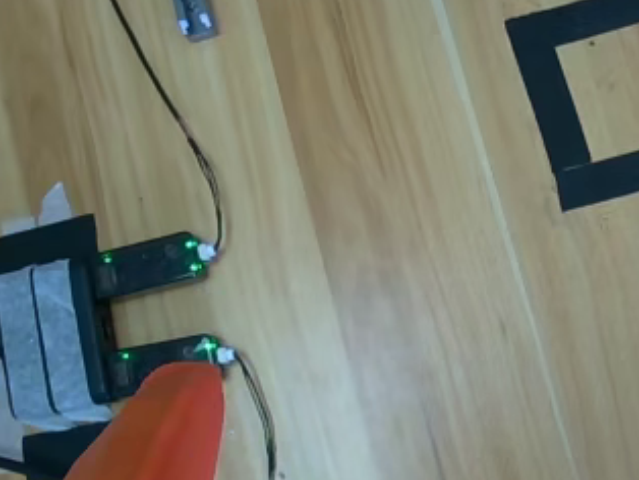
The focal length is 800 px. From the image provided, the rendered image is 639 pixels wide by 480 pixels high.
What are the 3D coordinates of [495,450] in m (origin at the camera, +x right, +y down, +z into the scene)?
(0.083, 0.099, 0.363)

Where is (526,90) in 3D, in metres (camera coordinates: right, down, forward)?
(0.102, -0.074, 0.397)

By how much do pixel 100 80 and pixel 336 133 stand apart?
12.9cm

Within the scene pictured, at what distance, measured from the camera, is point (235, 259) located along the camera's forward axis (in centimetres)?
40.9

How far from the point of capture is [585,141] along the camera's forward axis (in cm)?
38.5

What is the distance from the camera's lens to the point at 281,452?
384mm

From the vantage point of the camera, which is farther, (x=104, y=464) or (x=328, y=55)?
(x=328, y=55)

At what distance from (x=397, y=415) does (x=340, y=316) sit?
2.21 inches

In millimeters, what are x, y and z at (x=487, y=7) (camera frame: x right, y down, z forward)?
(85, -116, 410)

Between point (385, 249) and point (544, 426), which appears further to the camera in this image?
point (385, 249)

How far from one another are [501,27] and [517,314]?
145 mm

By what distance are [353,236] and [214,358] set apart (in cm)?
9.0

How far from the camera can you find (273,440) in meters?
0.386

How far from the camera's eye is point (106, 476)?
10.8 cm

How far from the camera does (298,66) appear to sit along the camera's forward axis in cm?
42.4

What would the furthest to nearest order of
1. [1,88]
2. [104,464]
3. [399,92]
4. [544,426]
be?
[1,88] > [399,92] > [544,426] > [104,464]

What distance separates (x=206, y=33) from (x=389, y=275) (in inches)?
6.19

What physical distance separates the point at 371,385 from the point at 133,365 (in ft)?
0.382

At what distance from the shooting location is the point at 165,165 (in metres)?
0.427

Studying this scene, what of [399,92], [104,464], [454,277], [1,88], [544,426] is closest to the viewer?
[104,464]

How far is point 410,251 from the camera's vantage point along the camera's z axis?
39.2 centimetres

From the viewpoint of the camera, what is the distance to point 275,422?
38.8 cm

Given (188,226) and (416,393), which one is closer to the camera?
(416,393)
